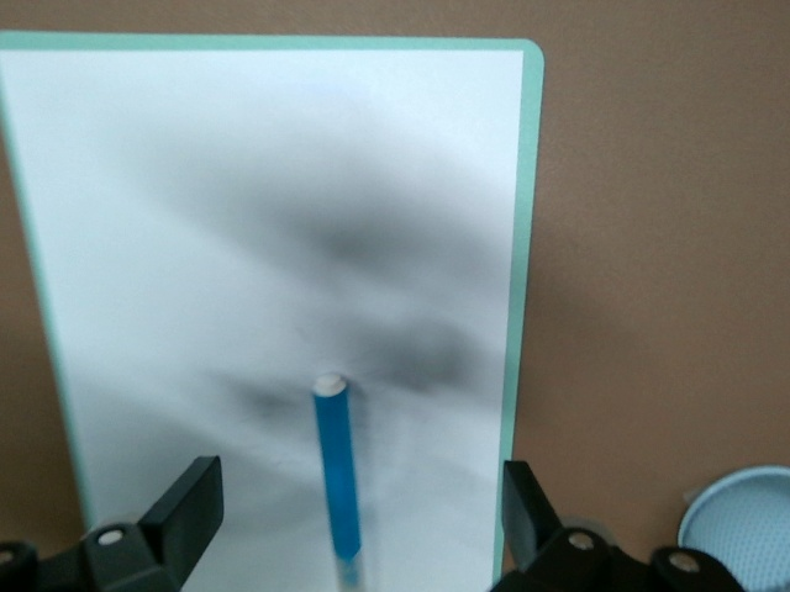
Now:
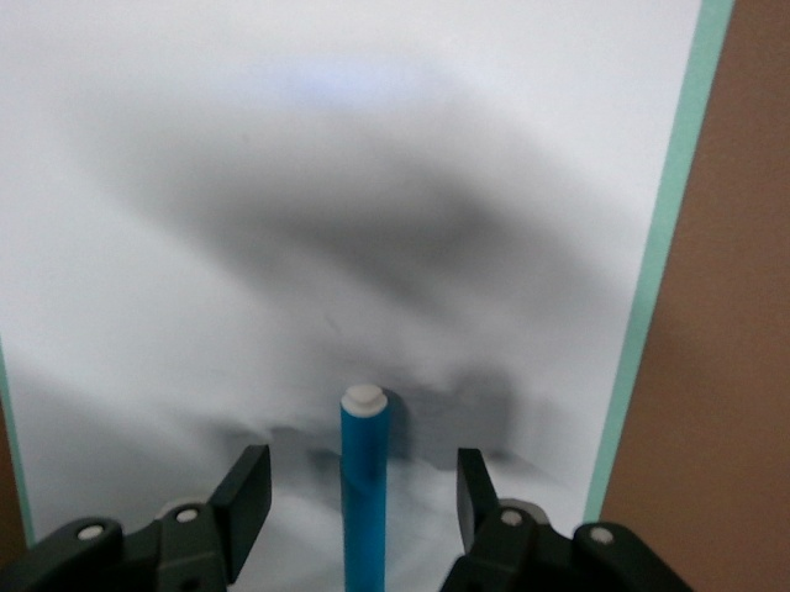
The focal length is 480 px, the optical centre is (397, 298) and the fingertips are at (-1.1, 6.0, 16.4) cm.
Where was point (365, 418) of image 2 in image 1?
[331, 397]
